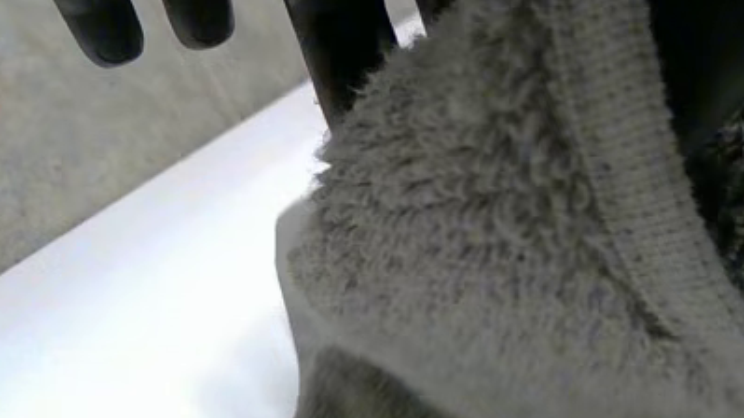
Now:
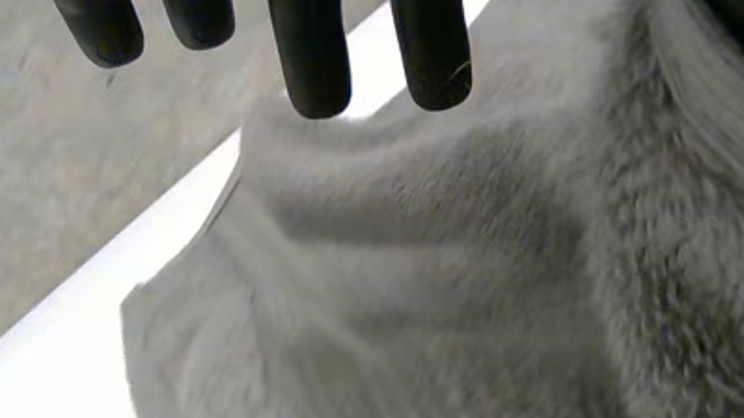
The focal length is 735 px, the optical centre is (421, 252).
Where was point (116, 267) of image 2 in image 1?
out of view
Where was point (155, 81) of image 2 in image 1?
[10, 158]
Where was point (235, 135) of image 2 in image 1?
[90, 221]
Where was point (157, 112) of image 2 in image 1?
[8, 190]
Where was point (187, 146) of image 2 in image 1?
[36, 226]
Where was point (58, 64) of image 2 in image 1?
out of view
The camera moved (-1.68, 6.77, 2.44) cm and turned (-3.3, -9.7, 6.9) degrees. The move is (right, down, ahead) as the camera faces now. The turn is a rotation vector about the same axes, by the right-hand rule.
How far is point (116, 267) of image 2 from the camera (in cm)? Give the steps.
In image 1: out of view, so can't triangulate
Depth by eye ≈ 56.2 cm
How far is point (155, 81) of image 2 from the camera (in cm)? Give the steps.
In image 1: (10, 158)
Lens distortion: small
With the camera's turn undone = (10, 158) rotated by (3.3, 9.7, -6.9) degrees = (148, 163)
Shift in y = 163 − 81 = 82 px
Pixels from centre = 163 − 252 = -89 px
Depth = (focal length × move down − pixels from centre × move ahead) ÷ shift = (735 × 6.77 − (-89) × 2.44) ÷ 82 = (4975.95 − (-217.16)) ÷ 82 = 5193.11 ÷ 82 = 63.3 cm
